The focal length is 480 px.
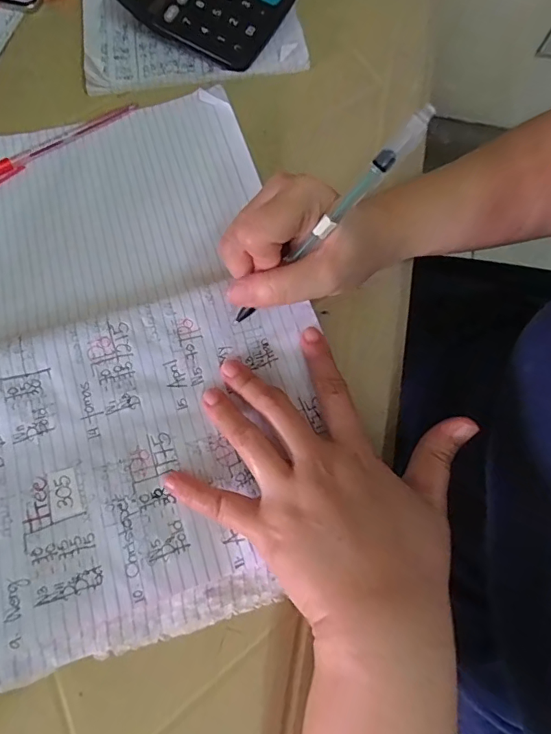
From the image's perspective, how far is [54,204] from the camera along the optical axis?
348mm

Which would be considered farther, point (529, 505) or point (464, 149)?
point (464, 149)

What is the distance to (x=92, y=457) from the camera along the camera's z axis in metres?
0.287

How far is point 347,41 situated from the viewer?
423 millimetres

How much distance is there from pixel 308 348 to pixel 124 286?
5.46 inches

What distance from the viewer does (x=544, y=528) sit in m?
0.265

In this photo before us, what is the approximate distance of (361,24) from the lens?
43.7cm

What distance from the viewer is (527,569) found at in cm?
26.9

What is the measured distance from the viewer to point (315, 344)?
30.5cm

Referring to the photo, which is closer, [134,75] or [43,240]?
[43,240]

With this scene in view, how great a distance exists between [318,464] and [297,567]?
50mm

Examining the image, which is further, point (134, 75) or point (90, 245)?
point (134, 75)

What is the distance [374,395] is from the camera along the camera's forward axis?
0.325 m

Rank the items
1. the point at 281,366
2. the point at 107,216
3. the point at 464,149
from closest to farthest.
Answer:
1. the point at 281,366
2. the point at 107,216
3. the point at 464,149

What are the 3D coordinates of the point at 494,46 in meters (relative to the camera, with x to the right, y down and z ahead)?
(0.522, -0.773, 1.131)

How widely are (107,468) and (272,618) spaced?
0.407ft

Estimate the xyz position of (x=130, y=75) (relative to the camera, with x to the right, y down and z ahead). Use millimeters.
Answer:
(-127, -255, 387)

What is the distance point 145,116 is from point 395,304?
0.843ft

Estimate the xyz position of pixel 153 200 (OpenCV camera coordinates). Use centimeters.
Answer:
(-9.6, -13.2, 36.0)

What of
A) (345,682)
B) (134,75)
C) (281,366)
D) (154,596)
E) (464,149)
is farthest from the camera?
(464,149)

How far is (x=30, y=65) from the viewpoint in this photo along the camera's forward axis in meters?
0.387

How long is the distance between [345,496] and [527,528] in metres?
0.101

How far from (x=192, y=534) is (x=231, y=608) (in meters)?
0.044
